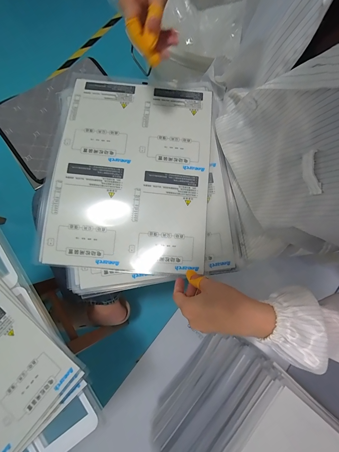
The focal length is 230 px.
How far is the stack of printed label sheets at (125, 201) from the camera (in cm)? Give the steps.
Opposite edges: (90, 78), (90, 298)
True size ≈ 40.7 cm
Size in the image = 298 - 78 = 220 px
Depth = focal length · true size / size in the image = 230 · 40.7 / 220 = 42.5 cm
